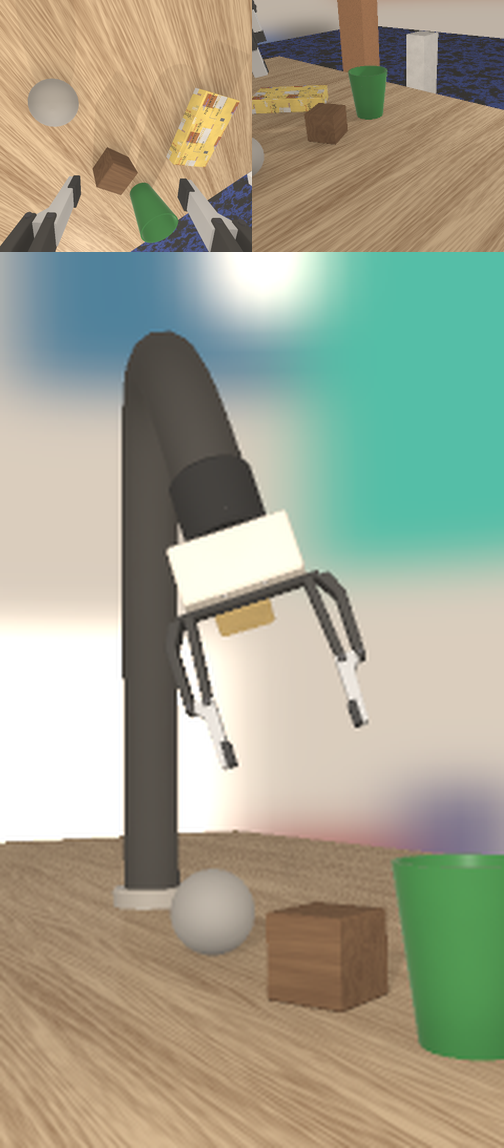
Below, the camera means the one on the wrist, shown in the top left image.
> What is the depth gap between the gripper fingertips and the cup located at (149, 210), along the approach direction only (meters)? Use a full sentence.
Projected onto the approach axis, the distance from the fingertips to the cup located at (149, 210) comes to 0.133m.
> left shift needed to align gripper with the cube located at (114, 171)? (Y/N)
Y
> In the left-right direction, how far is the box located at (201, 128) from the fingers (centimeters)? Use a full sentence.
Seen from the wrist camera, the box located at (201, 128) is offset from the fingertips by 16.0cm to the right.
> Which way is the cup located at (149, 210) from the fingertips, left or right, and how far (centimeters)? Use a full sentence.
The off-center distance of the cup located at (149, 210) from the gripper centerline is 5.0cm to the right.
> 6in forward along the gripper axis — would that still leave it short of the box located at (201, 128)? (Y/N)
Y
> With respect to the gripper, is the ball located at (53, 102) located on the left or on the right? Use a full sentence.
The side of the gripper that the ball located at (53, 102) is on is the left.
